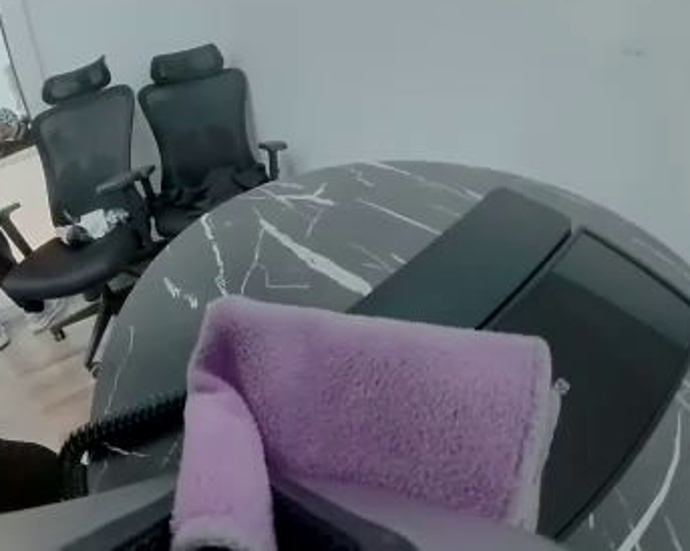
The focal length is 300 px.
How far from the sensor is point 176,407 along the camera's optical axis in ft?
0.44

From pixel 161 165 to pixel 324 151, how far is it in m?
0.75

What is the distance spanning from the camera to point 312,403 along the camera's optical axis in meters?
0.10

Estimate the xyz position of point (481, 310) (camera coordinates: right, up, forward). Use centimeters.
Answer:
(5.5, -1.3, 12.6)

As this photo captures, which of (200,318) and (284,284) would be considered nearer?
(200,318)

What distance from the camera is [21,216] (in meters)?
1.09

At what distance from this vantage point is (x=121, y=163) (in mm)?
971

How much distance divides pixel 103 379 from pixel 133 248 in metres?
0.97

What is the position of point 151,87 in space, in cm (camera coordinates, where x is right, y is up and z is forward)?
(-81.0, 91.9, 113.0)

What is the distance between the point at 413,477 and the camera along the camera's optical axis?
0.10m

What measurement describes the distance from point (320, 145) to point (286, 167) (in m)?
0.28

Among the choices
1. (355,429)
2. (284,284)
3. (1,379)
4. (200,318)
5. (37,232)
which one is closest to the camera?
(355,429)

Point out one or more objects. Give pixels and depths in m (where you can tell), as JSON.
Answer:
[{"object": "flat black slab", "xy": [536, 314]}, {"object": "cloth", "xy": [377, 405], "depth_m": 0.101}]

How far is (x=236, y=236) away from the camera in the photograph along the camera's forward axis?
1.070 ft

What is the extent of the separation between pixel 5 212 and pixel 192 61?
105.3 centimetres

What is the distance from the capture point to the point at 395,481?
0.10 m

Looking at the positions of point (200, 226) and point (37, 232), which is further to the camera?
point (37, 232)

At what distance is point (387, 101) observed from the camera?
86.3cm
